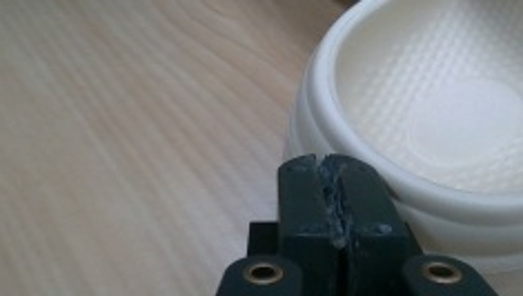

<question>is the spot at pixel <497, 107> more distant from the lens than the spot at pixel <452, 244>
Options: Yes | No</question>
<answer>Yes</answer>
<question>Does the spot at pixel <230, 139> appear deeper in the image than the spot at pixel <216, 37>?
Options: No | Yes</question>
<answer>No</answer>
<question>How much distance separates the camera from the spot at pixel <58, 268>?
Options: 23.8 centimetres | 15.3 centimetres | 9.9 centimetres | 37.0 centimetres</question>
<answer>15.3 centimetres</answer>
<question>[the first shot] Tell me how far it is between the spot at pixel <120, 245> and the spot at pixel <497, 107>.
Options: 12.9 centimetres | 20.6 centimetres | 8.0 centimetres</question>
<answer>12.9 centimetres</answer>
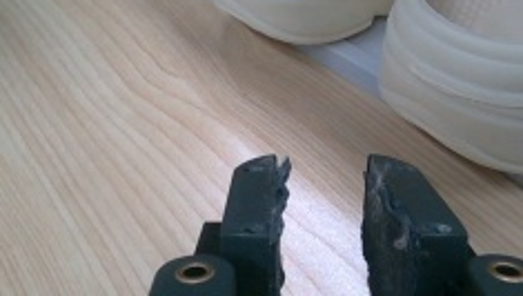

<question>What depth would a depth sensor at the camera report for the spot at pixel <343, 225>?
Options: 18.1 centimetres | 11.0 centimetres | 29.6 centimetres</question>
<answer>18.1 centimetres</answer>
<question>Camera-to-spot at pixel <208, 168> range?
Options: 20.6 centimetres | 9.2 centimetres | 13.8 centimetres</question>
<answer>20.6 centimetres</answer>
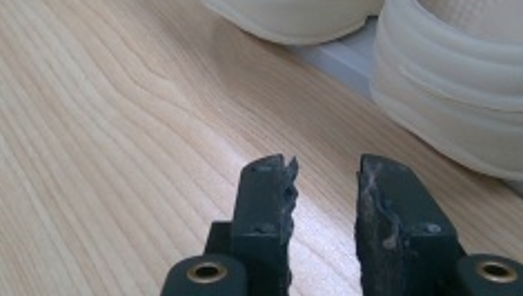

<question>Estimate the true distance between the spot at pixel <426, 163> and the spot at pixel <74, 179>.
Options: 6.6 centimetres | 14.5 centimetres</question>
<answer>14.5 centimetres</answer>
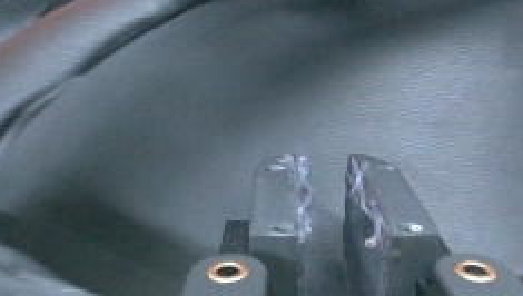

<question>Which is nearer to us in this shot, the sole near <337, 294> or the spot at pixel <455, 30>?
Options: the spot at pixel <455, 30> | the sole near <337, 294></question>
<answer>the sole near <337, 294></answer>
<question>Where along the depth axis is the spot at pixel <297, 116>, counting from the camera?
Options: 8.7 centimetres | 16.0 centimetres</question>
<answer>16.0 centimetres</answer>
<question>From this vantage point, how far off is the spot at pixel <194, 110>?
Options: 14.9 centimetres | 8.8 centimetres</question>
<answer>14.9 centimetres</answer>
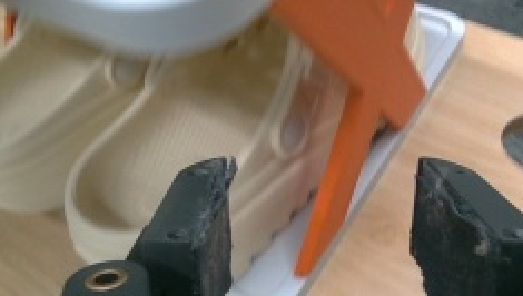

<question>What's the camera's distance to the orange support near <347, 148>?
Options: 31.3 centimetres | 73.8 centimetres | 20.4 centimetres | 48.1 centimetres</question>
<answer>20.4 centimetres</answer>
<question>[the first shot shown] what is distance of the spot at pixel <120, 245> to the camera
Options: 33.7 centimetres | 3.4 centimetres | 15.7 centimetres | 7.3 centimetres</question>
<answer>15.7 centimetres</answer>
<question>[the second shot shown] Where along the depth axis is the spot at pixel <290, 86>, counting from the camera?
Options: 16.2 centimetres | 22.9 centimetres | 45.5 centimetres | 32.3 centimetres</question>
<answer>22.9 centimetres</answer>
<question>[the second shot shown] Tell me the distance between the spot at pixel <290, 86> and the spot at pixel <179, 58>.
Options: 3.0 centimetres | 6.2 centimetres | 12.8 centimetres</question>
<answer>6.2 centimetres</answer>
